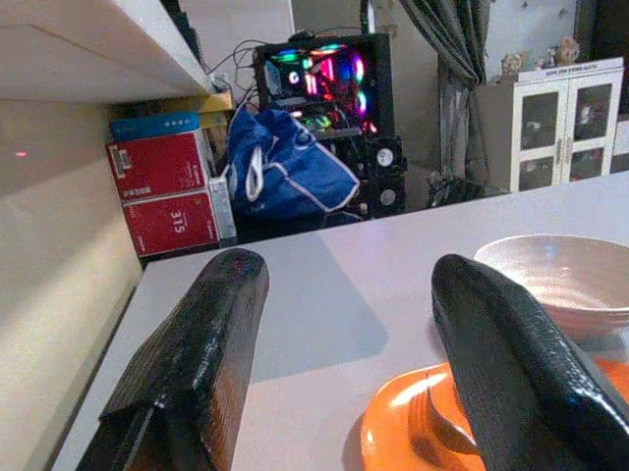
Looking through the camera, the plate at (403,443) is about 0.27 metres away.
Pixel (64,302) appears at a camera distance of 0.44 metres.
The nearer to the camera, of pixel (456,192) and pixel (51,406), is pixel (51,406).
As the crow flies, the plate at (403,443) to pixel (306,408) is 0.09 metres.
